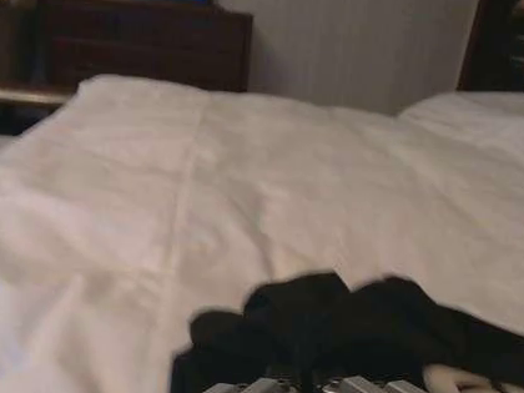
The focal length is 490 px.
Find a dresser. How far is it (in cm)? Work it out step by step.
Location: (181, 41)
Endpoints: (40, 37), (248, 50)
Span in the image = sqrt((248 - 40)^2 + (50 - 37)^2) = 208 px
Physical span: about 110.6 cm
Depth = focal length * physical span / span in the image = 490 * 110.6 / 208 = 260.5 cm
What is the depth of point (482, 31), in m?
3.174
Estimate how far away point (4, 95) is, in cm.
143.0
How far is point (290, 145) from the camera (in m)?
0.889
